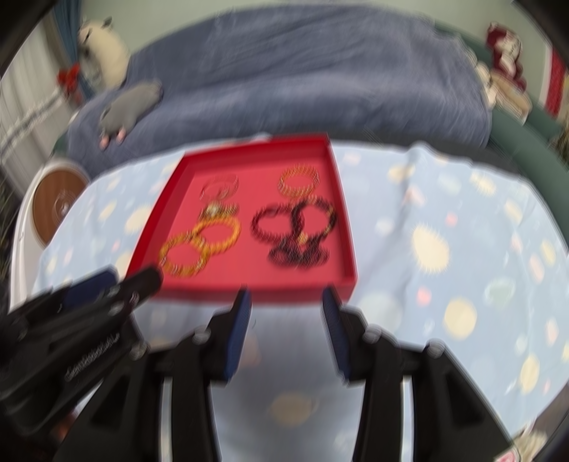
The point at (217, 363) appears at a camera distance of 7cm.
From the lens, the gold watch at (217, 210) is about 29cm away.
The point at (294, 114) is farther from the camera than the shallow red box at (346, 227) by 54cm.
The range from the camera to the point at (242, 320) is 10cm.
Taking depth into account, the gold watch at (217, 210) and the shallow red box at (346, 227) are 17cm apart.
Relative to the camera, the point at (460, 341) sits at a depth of 16cm.
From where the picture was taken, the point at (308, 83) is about 76cm away.
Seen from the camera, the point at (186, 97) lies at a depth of 94cm.
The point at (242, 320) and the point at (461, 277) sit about 25cm from each other.
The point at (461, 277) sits 20cm from the camera.
